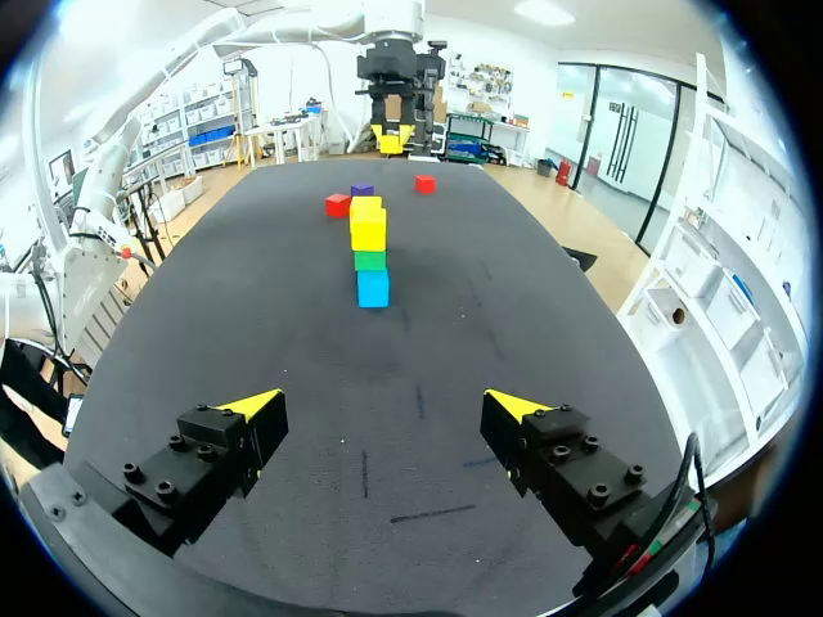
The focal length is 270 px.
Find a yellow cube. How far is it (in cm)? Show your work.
Location: (369, 219)
Endpoints: (368, 208), (368, 250)
Size in pixels = 250 - 208 = 42 px
Physical size ≈ 3.8 cm
Distance from the camera = focal length · physical size / size in pixels = 270 · 3.8 / 42 = 24.4 cm
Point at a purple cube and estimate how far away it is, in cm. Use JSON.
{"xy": [358, 189], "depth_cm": 45.0}
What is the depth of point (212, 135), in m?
3.062
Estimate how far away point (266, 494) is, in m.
0.135
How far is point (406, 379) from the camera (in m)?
0.216
